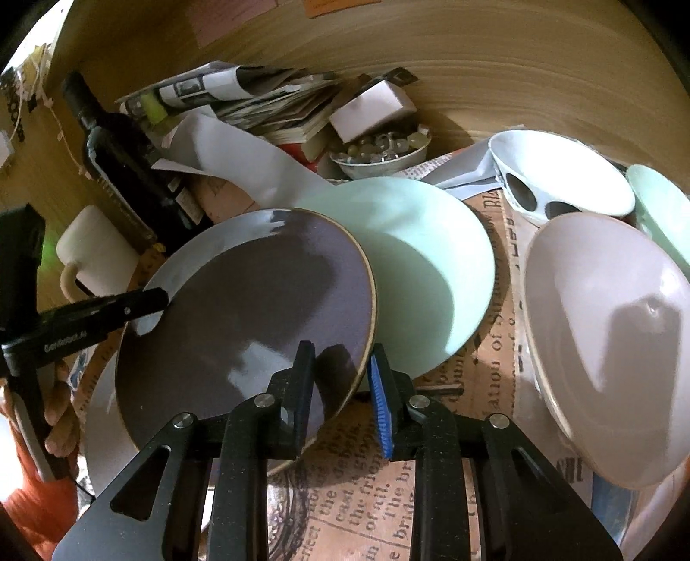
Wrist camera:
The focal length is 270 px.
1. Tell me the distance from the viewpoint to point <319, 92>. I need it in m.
0.213
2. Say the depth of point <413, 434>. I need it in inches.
2.6
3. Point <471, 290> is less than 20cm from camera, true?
yes
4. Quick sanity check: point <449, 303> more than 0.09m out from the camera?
yes
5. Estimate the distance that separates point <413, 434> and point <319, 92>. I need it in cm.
27.9
